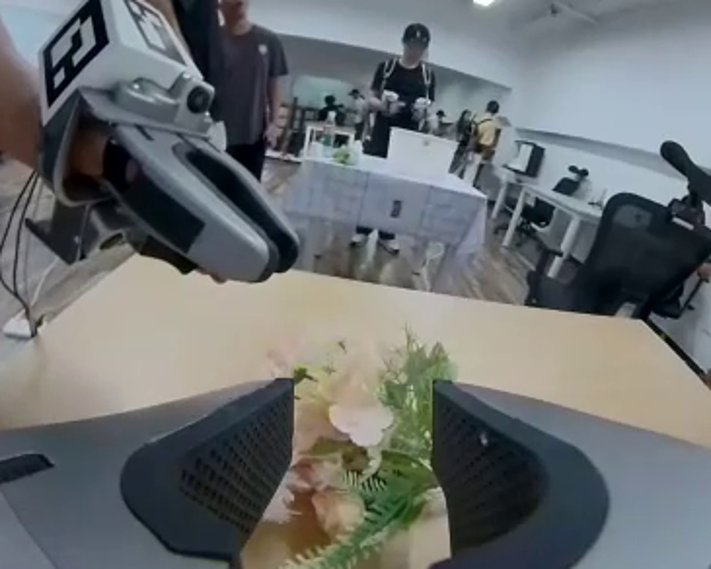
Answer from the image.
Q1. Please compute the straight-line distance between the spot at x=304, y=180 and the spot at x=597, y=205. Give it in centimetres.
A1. 314.8

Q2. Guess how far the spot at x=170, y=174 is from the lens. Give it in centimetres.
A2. 11.5

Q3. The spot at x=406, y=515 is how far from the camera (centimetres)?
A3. 16.5

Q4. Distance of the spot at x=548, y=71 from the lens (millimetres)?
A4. 3038

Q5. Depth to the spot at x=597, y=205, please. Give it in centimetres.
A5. 258.7

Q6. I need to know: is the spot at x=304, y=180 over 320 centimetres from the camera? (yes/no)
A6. no

